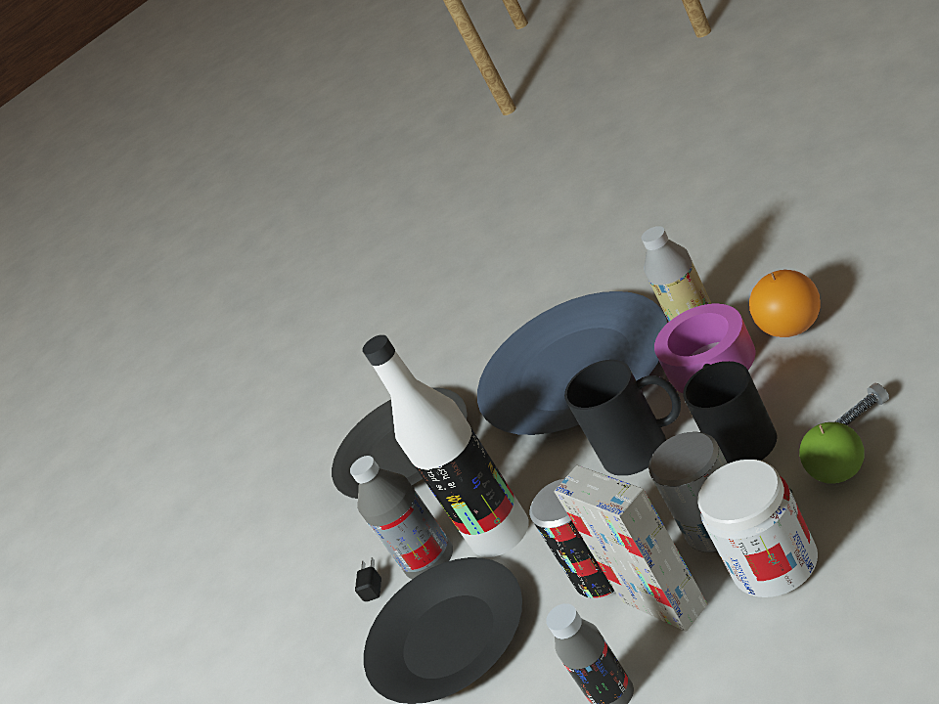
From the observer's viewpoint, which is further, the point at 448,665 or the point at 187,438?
the point at 187,438

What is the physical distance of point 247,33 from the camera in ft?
11.716

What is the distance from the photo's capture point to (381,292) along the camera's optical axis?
205.0cm

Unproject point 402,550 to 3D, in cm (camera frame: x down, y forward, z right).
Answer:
(22.7, 144.6, -7.7)

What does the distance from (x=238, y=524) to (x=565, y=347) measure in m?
0.512

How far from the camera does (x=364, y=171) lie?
8.052ft

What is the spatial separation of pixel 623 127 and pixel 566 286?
41.5 cm

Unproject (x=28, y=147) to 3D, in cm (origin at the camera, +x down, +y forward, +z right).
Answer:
(-60.7, 373.8, -130.5)

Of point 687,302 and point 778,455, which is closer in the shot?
point 778,455

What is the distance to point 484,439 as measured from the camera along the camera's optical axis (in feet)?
5.330

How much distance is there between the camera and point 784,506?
117.1 centimetres

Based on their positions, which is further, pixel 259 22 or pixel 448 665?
pixel 259 22

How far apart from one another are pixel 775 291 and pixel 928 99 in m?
0.488

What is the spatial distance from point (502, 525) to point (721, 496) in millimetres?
314

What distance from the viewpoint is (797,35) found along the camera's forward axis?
2057mm

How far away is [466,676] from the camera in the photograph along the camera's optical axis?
1.311 meters

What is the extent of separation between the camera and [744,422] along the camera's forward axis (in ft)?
4.387

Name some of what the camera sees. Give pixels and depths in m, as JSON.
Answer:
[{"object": "bottle", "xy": [672, 274], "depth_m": 1.537}, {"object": "jar", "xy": [757, 528], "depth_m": 1.164}]
